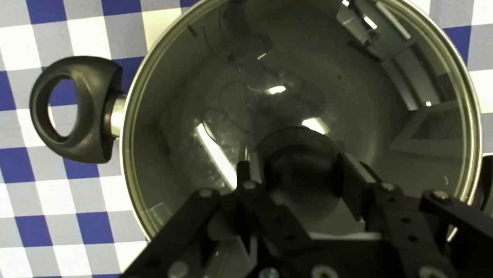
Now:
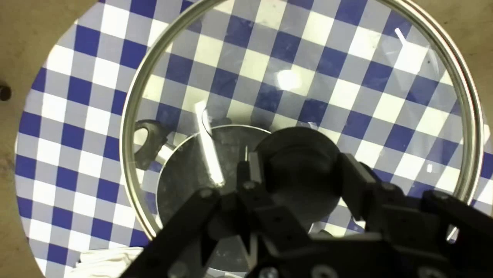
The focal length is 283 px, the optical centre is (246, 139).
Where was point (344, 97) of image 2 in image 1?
out of view
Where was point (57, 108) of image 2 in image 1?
out of view
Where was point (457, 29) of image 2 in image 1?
out of view
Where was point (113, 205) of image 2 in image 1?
[111, 249]
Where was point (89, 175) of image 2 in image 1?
[60, 214]
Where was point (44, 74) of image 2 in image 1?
out of view
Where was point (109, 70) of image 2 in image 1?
[21, 41]
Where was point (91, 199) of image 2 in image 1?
[77, 249]
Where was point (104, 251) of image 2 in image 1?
out of view
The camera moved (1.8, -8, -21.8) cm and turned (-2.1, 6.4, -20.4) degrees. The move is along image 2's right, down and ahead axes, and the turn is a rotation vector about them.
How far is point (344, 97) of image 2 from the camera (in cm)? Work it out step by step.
In image 1: out of view, so can't triangulate
Depth by eye ≈ 48.2 cm
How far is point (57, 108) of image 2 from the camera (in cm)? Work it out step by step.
In image 1: out of view, so can't triangulate
Depth by eye ≈ 50.9 cm
